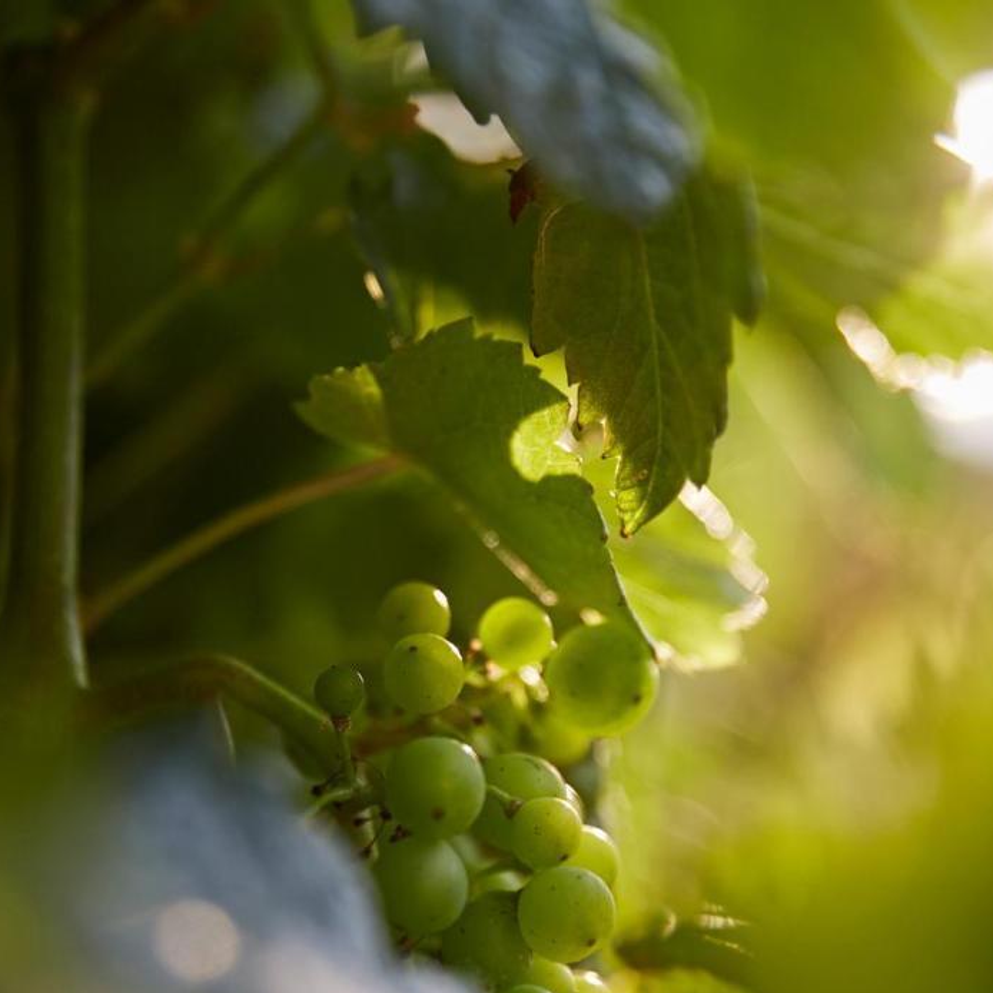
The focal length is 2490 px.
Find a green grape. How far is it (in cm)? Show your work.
Pixel: (603, 678)
Edge pixels: (600, 624), (604, 736)
Size in pixels = √((604 - 600)² + (736 - 624)²) = 112 px
Real size ≈ 1.4 cm
Depth = focal length × real size / size in pixels = 2490 × 1.4 / 112 = 31.1 cm
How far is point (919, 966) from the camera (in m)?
0.20
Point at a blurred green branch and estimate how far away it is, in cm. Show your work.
Pixel: (228, 532)
Edge pixels: (82, 608), (394, 455)
Size in pixels = √((394 - 82)² + (608 - 455)²) = 347 px
Real size ≈ 4.7 cm
Depth = focal length × real size / size in pixels = 2490 × 4.7 / 347 = 33.7 cm
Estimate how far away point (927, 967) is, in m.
0.20
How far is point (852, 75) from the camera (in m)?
0.39
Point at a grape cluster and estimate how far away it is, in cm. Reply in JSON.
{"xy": [495, 817], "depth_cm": 29.5}
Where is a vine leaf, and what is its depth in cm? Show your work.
Pixel: (650, 328)
Edge pixels: (636, 530), (694, 178)
Size in pixels = √((694 - 636)² + (530 - 178)²) = 357 px
Real size ≈ 4.1 cm
Depth = focal length × real size / size in pixels = 2490 × 4.1 / 357 = 28.6 cm
